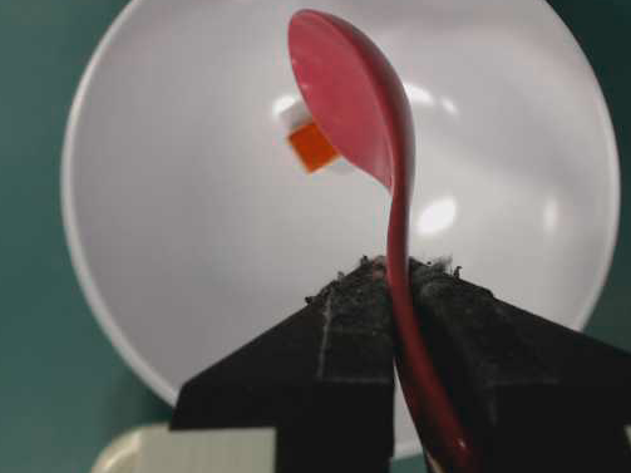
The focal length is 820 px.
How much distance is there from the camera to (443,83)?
0.862 ft

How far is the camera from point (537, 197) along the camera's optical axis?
24.4cm

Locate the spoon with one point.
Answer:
(364, 113)

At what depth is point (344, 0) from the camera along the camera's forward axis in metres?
0.25

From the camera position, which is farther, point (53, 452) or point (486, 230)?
point (53, 452)

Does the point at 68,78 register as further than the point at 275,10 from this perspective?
Yes

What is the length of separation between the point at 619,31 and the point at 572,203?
3.00 inches

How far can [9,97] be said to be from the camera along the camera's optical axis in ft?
0.99

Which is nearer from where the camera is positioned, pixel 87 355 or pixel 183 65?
pixel 183 65

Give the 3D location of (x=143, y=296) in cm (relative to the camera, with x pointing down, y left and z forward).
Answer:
(1.9, 5.3, 25.2)

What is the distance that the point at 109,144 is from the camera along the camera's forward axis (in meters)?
0.24

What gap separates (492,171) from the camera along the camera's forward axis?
260mm

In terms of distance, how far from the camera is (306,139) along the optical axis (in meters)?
0.27

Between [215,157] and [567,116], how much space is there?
0.12 meters

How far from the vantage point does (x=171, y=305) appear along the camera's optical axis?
25.9cm

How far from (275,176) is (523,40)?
98 mm

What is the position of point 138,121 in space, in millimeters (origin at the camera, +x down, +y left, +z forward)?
(-35, 54, 248)

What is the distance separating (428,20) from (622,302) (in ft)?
0.40
